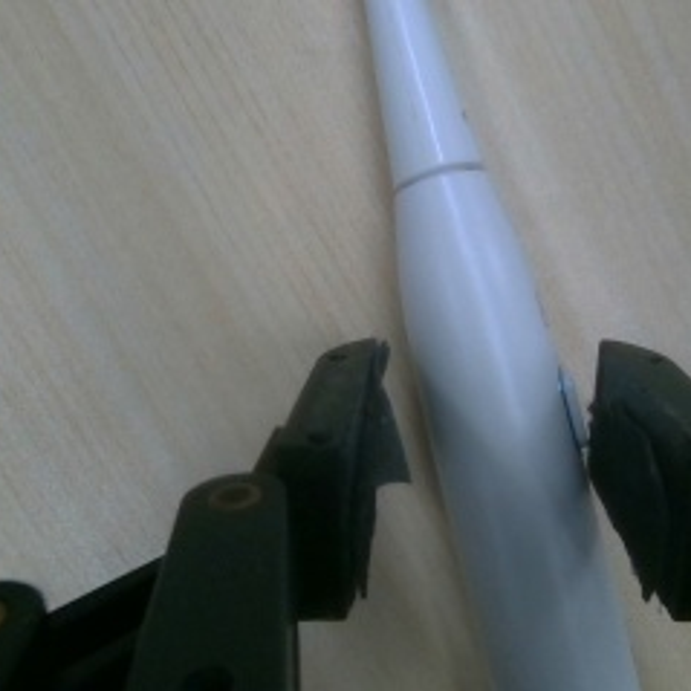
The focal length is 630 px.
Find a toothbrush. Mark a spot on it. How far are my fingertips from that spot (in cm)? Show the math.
Where the fingertips would meet: pixel (478, 395), depth: about 11.2 cm
Toothbrush: pixel (495, 397), depth: about 8.8 cm
Ahead = object depth - fingertip depth = 8.8 - 11.2 = -2.4 cm
Right of the fingertips: about 0.0 cm
Down from the fingertips: about -0.1 cm
Straight-line distance = sqrt(ahead^2 + right^2 + down^2) = sqrt((-2.4)^2 + 0.0^2 + (-0.1)^2) = 2.4 cm
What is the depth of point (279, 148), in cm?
11.9
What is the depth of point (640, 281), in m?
0.126
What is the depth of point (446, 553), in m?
0.124
